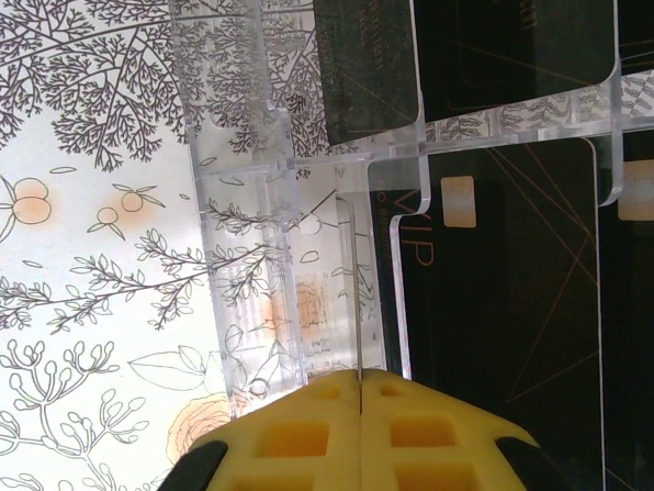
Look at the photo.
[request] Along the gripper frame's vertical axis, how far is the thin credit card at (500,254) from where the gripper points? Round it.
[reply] It's 3 cm up.
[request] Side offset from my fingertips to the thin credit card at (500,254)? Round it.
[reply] Best guess: 3 cm to the right.
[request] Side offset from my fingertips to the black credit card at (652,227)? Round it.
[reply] Best guess: 5 cm to the right.
